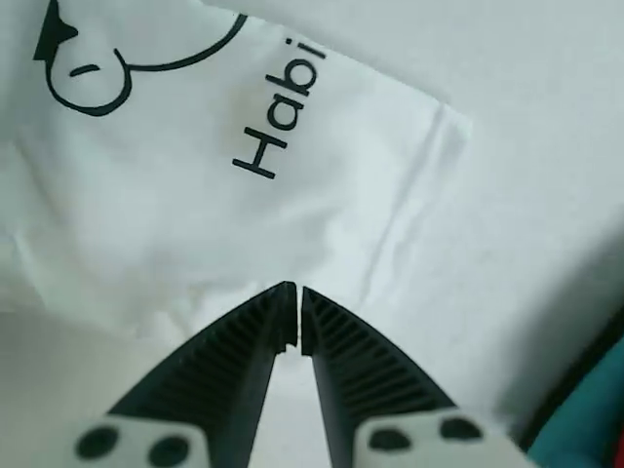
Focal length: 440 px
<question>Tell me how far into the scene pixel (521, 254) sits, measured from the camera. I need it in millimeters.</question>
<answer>218 millimetres.</answer>
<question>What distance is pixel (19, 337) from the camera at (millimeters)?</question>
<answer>199 millimetres.</answer>
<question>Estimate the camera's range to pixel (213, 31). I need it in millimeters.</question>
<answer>192 millimetres.</answer>
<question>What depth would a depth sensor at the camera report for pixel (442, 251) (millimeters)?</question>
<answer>214 millimetres.</answer>
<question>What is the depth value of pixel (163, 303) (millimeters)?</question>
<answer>204 millimetres.</answer>
